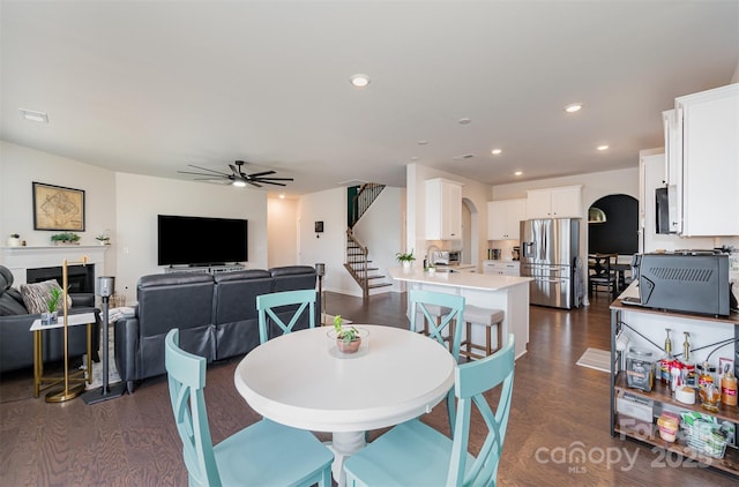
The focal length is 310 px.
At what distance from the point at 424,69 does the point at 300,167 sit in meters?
3.79

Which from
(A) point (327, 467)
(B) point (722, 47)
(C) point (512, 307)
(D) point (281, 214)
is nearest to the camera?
(A) point (327, 467)

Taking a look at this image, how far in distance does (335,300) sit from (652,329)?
222 inches

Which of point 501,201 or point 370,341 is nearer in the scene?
point 370,341

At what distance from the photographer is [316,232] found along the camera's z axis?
886 centimetres

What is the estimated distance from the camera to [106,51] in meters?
2.14

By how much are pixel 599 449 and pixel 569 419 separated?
323 mm

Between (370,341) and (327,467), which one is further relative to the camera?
(370,341)

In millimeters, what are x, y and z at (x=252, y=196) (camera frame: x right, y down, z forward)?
(-2997, -1196, 7914)

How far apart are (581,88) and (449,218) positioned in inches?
115

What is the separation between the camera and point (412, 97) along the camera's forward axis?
287 centimetres

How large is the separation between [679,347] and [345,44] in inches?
124

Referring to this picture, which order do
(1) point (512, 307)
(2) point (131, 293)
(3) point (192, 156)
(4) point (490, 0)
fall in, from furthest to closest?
(2) point (131, 293) → (3) point (192, 156) → (1) point (512, 307) → (4) point (490, 0)

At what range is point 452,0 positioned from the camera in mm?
1691

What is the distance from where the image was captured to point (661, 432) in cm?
196

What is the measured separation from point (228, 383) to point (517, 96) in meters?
3.81

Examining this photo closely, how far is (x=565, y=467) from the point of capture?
185cm

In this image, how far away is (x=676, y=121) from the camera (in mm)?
2281

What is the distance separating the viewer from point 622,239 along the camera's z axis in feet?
24.5

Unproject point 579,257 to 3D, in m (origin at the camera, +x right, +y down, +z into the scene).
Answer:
(4.17, 0.29, 6.16)

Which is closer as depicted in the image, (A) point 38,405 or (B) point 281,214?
(A) point 38,405

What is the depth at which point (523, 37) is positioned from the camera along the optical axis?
2.02 m

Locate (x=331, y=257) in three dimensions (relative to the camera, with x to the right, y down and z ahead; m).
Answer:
(-1.02, 0.39, 8.43)
